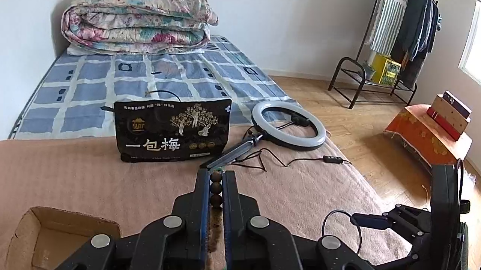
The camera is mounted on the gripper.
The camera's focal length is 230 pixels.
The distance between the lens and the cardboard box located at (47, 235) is 28 centimeters.
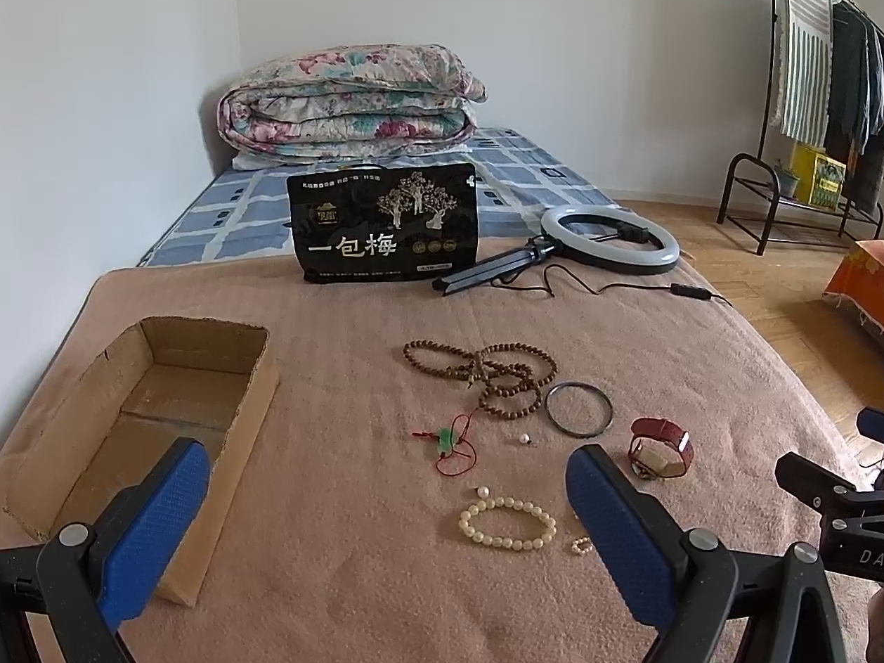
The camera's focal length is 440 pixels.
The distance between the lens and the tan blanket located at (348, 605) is 24 centimeters.
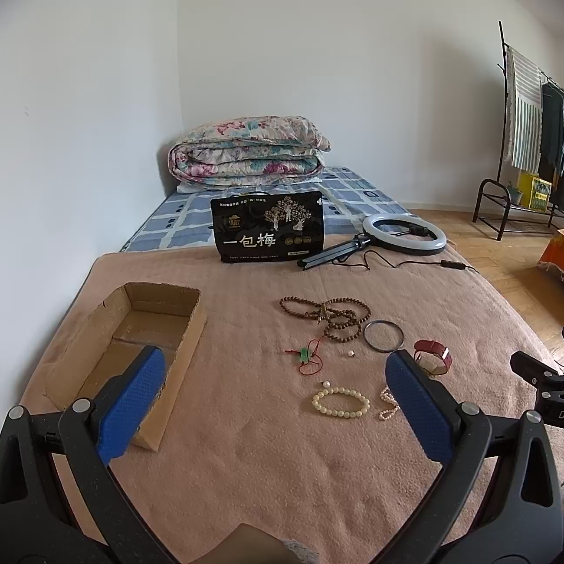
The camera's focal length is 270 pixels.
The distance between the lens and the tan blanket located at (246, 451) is 26 centimeters.
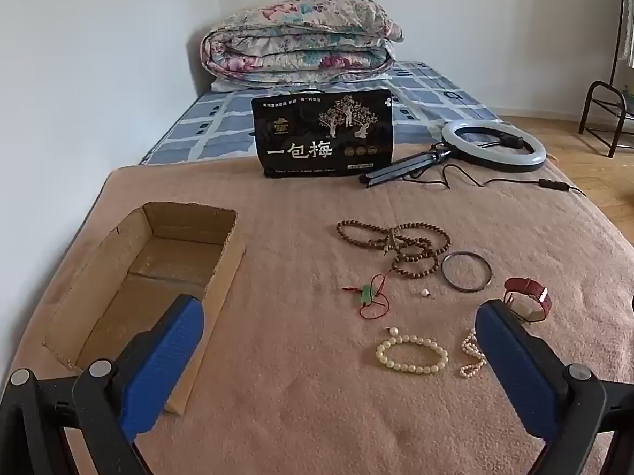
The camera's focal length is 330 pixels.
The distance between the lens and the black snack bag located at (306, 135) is 55 centimeters.
